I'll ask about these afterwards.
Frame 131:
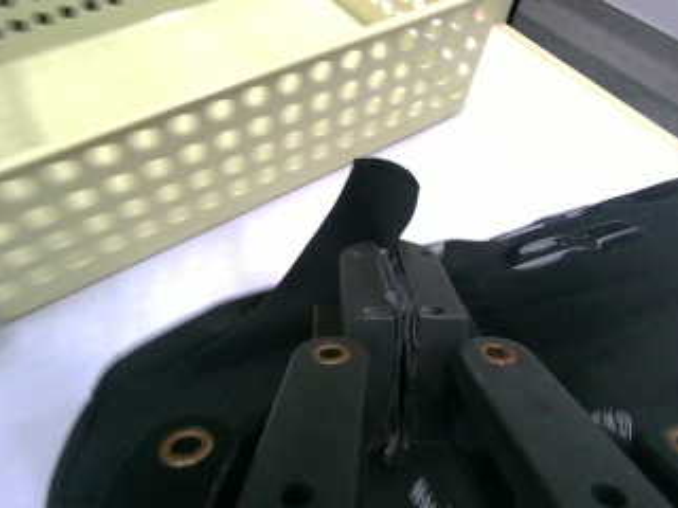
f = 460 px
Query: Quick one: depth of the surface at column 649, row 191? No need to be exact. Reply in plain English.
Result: The surface at column 649, row 191 sits about 240 mm away.
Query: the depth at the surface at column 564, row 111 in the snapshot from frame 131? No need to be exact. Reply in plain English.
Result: Looks like 285 mm.
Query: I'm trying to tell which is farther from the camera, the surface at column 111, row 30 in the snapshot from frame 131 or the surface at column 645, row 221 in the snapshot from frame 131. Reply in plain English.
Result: The surface at column 111, row 30 in the snapshot from frame 131 is deeper.
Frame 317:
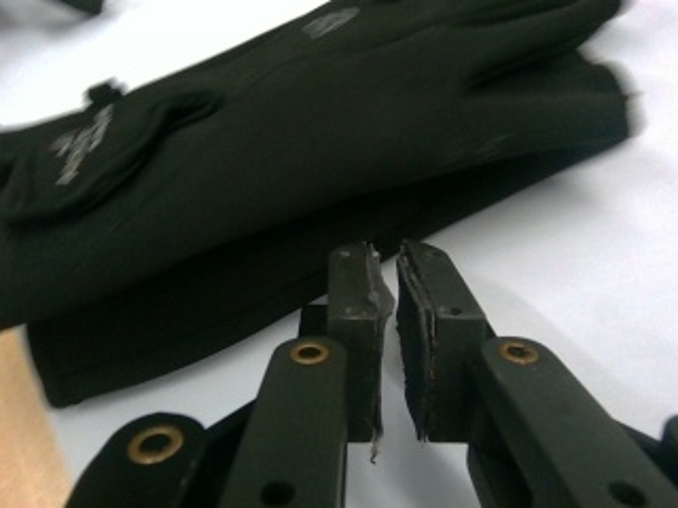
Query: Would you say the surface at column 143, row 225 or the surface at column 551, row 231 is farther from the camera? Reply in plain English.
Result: My answer is the surface at column 551, row 231.
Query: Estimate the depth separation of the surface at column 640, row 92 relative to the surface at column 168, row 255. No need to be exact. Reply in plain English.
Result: 43 mm farther.
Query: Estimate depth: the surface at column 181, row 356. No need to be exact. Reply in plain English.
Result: 107 mm from the camera.
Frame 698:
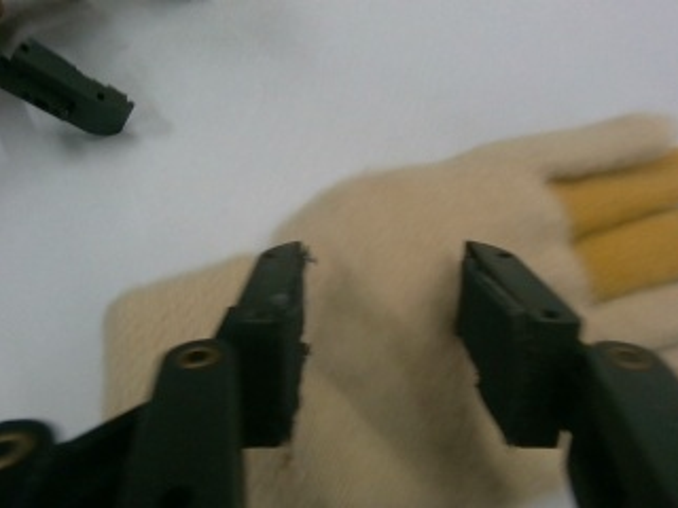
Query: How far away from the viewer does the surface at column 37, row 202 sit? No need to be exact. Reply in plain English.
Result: About 179 mm.
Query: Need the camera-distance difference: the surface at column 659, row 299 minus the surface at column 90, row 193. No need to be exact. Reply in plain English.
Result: That's about -63 mm.
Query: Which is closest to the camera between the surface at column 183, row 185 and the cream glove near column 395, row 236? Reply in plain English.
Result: The cream glove near column 395, row 236 is in front.
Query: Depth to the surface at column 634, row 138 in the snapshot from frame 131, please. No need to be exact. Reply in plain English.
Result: I'd say 274 mm.
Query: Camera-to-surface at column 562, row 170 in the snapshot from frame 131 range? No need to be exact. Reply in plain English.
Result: The camera is 259 mm from the surface at column 562, row 170 in the snapshot from frame 131.
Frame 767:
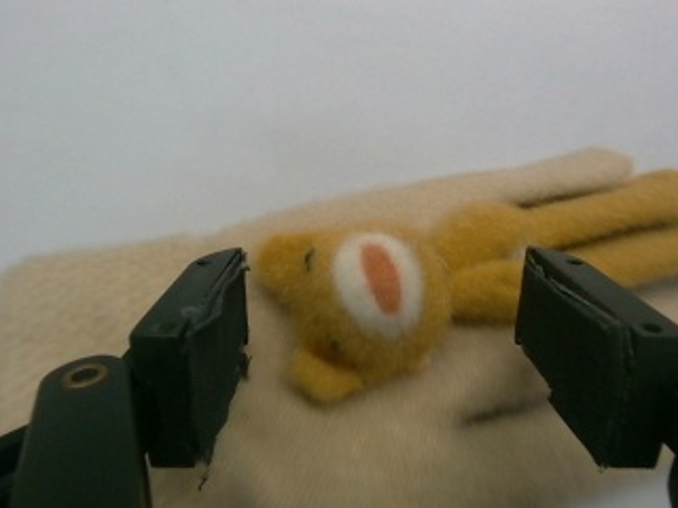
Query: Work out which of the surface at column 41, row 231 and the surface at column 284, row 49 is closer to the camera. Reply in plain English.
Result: Should be the surface at column 41, row 231.
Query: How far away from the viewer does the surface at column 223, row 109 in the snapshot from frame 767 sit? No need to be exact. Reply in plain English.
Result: Roughly 175 mm.
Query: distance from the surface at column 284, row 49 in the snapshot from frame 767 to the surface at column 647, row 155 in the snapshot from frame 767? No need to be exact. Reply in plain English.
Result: Roughly 154 mm in a straight line.
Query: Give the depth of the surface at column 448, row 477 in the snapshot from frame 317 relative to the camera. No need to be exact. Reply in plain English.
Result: Close to 104 mm.
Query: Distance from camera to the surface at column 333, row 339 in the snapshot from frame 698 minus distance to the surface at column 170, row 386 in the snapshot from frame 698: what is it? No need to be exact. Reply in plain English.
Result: It's 54 mm farther away.
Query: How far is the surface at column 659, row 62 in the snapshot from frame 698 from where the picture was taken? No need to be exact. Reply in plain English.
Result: 184 mm or so.
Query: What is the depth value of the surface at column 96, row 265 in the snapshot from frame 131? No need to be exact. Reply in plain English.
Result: 206 mm, roughly.
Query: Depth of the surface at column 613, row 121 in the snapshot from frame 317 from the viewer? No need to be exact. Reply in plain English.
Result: The depth is 118 mm.
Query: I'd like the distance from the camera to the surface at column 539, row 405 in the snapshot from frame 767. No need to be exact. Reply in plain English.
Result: 94 mm or so.
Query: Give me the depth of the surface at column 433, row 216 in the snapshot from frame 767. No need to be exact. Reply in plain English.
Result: 135 mm.
